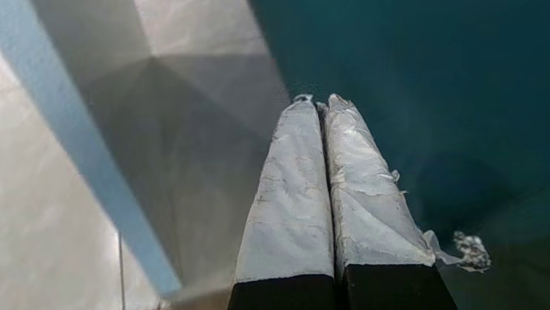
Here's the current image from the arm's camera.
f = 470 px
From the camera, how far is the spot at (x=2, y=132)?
around 1069 mm
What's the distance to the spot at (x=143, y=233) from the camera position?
around 654 mm
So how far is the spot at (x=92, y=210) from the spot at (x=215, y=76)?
around 435 mm
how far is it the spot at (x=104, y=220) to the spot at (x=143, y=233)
around 306 mm
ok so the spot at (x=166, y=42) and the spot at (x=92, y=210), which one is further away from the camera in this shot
the spot at (x=166, y=42)
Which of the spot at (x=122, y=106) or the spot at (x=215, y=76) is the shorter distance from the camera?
the spot at (x=122, y=106)
